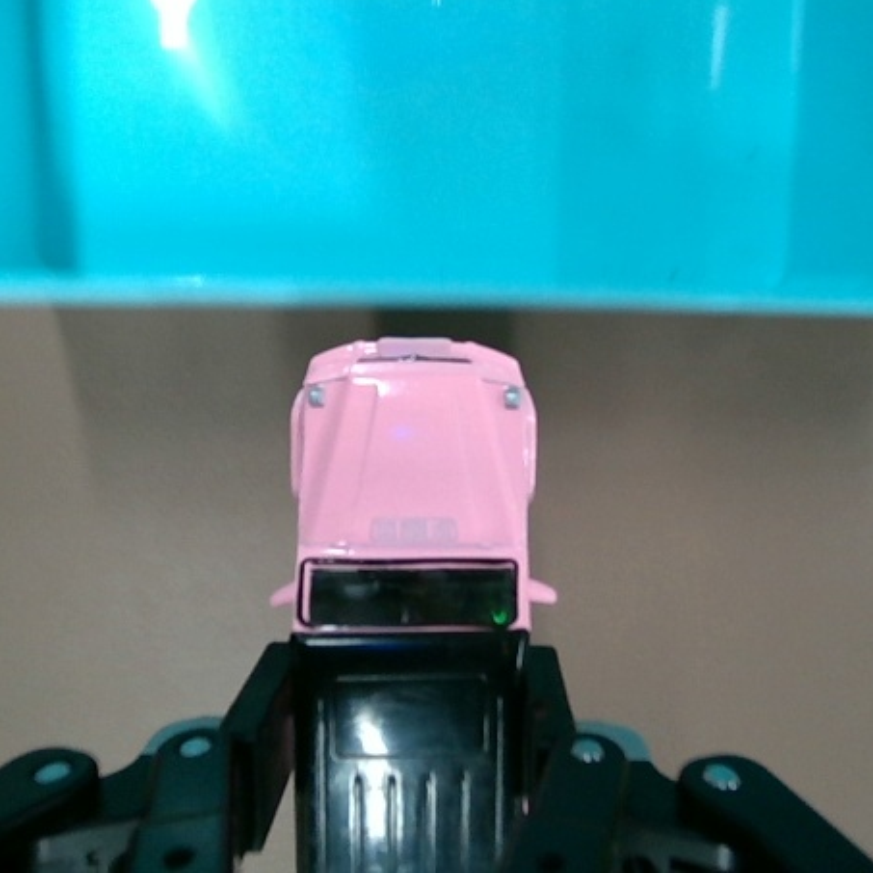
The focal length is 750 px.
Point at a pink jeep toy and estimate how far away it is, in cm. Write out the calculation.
Pixel: (413, 430)
Edge pixels: (408, 339), (413, 630)
Apparent size = sqrt((413 - 408)^2 + (630 - 339)^2) = 291 px
Actual size ≈ 6.2 cm
Depth = focal length * actual size / apparent size = 750 * 6.2 / 291 = 16.0 cm
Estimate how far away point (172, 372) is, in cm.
28.8
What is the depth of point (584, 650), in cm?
32.8
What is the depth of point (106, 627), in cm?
29.5
